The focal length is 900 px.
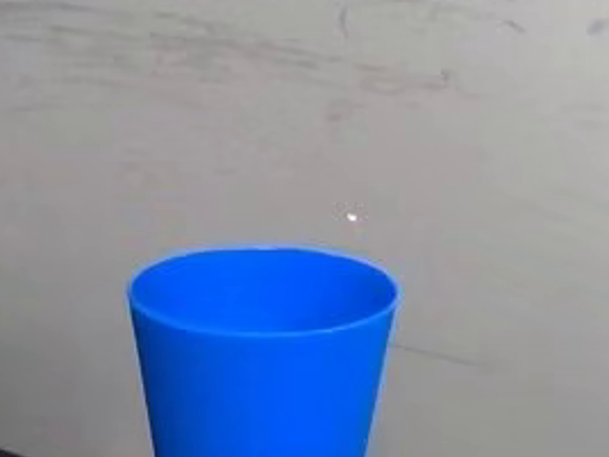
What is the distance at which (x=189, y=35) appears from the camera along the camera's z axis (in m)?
0.612

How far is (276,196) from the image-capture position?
2.074 feet

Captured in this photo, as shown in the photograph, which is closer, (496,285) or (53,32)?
(496,285)

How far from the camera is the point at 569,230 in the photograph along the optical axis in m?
0.561

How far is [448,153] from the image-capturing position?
0.573 metres

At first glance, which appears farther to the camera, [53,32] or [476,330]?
[53,32]

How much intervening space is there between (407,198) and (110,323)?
289 mm

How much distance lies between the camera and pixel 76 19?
2.109 feet

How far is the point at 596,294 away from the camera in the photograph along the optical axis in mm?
570

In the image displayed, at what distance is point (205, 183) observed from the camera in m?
0.650

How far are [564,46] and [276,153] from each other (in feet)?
0.636

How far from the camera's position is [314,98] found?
0.594m

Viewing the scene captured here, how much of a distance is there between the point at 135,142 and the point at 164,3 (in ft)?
0.347

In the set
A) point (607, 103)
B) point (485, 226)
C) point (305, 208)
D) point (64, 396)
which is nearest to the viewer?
point (607, 103)

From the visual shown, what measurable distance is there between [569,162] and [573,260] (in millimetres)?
62

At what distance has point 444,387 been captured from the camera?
2.085ft

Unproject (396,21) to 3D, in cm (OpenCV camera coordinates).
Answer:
(5.3, -12.3, 55.6)

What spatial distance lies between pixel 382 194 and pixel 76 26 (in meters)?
0.254

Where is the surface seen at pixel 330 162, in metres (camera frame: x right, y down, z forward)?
(0.016, -0.043, 0.606)

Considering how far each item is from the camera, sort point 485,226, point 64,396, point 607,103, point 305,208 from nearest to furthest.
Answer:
point 607,103
point 485,226
point 305,208
point 64,396

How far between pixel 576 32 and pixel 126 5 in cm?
29.4

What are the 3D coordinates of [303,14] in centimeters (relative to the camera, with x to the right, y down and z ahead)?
(-0.2, -13.3, 57.6)
